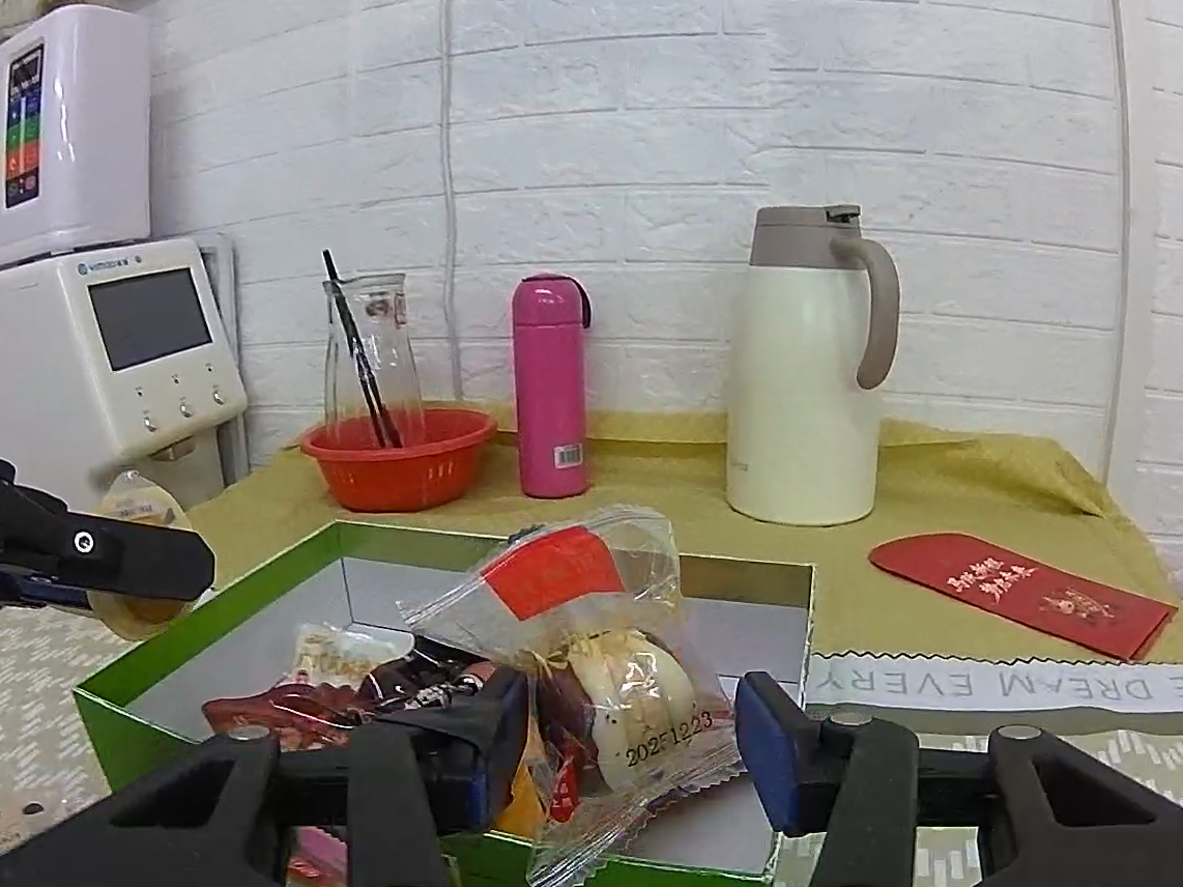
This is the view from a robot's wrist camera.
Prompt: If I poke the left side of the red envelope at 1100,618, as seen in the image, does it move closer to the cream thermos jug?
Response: no

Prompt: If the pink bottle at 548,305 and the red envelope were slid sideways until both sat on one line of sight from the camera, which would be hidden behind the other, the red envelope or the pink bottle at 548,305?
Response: the pink bottle

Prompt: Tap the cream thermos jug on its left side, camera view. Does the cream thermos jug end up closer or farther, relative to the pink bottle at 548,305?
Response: farther

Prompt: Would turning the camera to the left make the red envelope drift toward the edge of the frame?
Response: yes

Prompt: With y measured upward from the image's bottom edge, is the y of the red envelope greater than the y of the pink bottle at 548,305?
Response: no

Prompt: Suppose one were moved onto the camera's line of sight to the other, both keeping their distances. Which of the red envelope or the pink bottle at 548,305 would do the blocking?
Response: the red envelope

